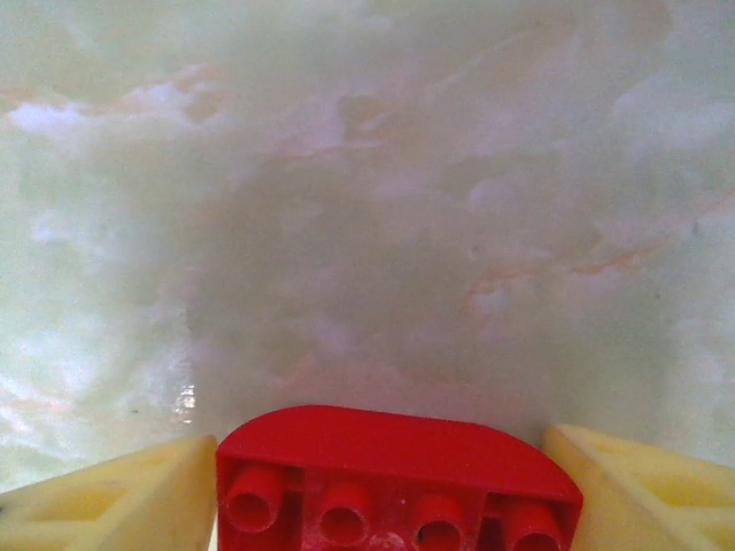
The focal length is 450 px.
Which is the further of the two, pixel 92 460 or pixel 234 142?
pixel 92 460

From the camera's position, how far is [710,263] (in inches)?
3.20

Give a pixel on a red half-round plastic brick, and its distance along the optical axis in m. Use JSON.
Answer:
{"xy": [396, 475], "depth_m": 0.075}

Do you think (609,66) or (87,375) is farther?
(87,375)

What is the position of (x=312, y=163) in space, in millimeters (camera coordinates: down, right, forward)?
(-21, -11, 82)

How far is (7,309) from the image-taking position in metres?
0.096

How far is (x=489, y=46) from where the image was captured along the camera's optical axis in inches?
2.96

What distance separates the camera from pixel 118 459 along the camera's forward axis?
0.078 metres

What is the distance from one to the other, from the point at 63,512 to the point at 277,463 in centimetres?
3.3

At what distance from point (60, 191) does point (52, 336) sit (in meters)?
0.032

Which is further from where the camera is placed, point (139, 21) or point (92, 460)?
point (92, 460)

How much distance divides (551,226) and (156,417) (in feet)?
0.303

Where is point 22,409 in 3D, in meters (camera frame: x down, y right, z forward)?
(0.031, -0.080, 0.102)

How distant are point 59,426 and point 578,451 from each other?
0.111m

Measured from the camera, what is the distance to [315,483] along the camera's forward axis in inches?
3.03

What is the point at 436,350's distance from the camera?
0.090 m

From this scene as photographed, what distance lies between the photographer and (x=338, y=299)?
89 millimetres

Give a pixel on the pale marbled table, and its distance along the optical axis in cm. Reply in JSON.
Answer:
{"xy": [368, 230], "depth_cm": 8.5}

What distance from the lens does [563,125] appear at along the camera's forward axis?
0.254 ft
